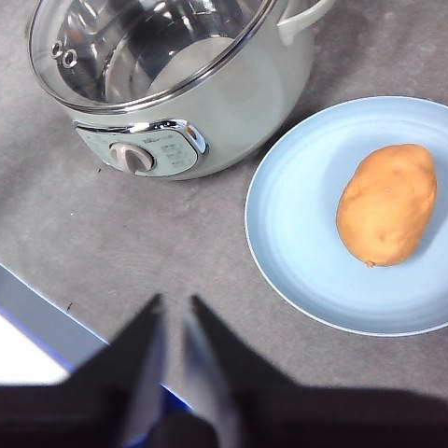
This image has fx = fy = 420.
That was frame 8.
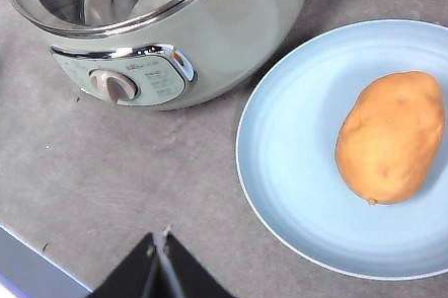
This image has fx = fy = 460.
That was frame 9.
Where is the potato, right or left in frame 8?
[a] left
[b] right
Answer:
b
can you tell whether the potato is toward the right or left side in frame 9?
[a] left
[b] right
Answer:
b
